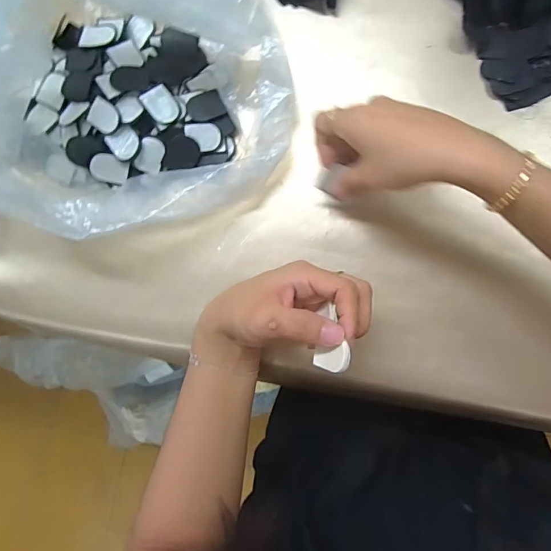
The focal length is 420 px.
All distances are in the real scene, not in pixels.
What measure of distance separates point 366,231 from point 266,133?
0.12 meters

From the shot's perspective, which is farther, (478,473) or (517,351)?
(478,473)

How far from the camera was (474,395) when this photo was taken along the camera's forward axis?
0.37 m

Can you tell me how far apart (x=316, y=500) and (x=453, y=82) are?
0.42 meters

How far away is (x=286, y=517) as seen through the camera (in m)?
0.45

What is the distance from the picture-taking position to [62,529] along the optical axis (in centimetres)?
152.9

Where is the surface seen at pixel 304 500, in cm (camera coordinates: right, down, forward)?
(3.1, 21.2, 44.3)

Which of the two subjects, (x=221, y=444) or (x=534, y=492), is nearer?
(x=221, y=444)

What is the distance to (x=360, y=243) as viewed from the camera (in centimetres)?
37.6

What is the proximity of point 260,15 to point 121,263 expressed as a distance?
0.826 ft

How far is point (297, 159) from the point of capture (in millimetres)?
384

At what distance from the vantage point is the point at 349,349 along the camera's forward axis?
0.28 metres

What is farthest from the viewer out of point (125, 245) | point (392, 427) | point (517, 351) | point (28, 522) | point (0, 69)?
point (28, 522)

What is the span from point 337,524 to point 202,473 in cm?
13.8

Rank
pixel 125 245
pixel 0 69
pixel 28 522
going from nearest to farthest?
pixel 0 69 < pixel 125 245 < pixel 28 522

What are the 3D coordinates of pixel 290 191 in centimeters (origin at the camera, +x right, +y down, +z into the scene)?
(1.5, -8.0, 38.3)

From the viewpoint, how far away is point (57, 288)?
0.42 m

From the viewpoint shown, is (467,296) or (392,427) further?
(392,427)

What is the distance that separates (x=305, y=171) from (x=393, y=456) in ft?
0.96

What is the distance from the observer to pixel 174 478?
1.197 feet

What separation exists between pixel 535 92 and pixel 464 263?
170 mm

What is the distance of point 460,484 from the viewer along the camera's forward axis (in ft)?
1.35

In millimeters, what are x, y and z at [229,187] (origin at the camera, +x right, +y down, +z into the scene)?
(-41, -83, 380)
